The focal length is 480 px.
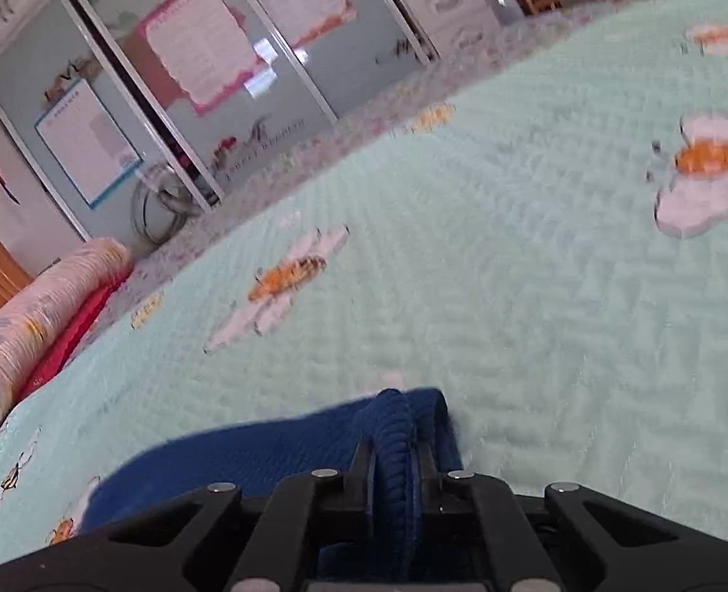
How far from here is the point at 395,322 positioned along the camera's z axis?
0.897ft

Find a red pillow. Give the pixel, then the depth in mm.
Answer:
(73, 336), 1187 mm

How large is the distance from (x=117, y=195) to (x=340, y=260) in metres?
2.36

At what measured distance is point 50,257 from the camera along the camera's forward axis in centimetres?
206.7

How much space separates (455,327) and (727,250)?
13.7cm

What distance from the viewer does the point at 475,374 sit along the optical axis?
200 millimetres

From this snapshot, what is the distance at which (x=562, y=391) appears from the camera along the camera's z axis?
0.16 meters

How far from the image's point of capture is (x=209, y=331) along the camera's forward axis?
1.555 ft

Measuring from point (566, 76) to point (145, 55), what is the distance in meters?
2.22

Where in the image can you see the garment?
(393, 426)

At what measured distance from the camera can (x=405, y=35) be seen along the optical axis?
83.17 inches

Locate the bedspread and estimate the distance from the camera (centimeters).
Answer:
(588, 319), 18.4 centimeters

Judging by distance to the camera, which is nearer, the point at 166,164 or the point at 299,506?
the point at 299,506

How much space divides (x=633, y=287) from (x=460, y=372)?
0.09 metres

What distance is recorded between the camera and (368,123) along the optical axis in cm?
100.8

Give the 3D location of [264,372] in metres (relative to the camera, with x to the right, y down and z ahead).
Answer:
(-0.070, 0.053, 0.327)

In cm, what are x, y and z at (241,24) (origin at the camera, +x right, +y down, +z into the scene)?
(-61.0, -132.7, 200.5)

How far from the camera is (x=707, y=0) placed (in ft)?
1.64

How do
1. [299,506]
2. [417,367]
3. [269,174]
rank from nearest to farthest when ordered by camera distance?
[299,506] < [417,367] < [269,174]

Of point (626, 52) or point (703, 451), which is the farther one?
point (626, 52)
